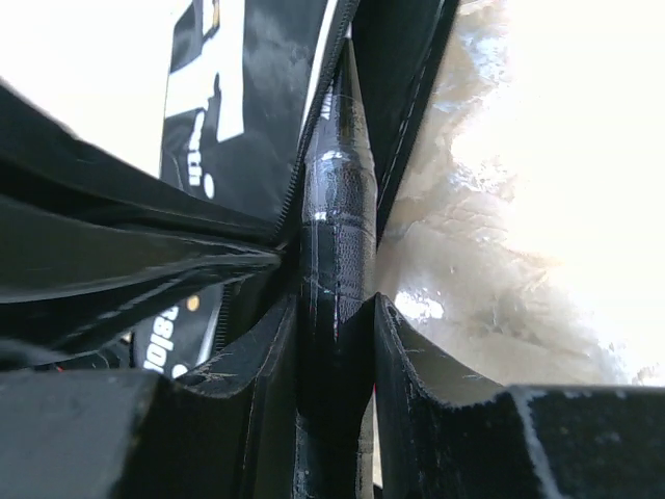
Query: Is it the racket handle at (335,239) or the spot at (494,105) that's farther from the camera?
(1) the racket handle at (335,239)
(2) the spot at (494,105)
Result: 2
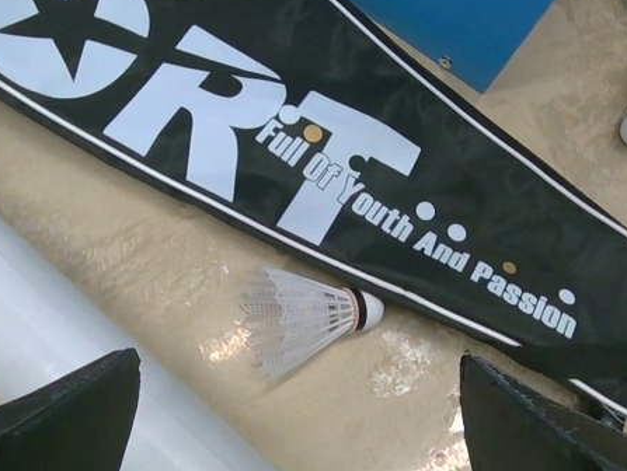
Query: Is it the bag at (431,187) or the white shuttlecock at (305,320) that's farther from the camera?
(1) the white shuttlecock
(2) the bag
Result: 2
